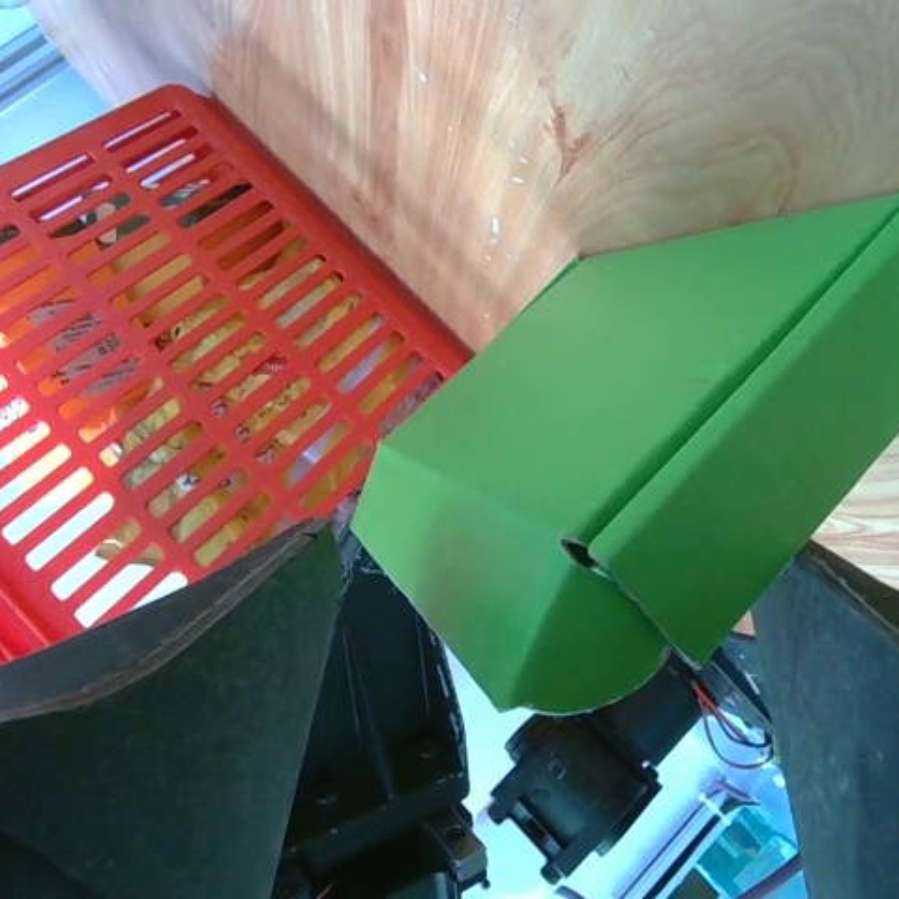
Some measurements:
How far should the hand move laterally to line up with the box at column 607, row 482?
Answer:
15 mm right, approximately.
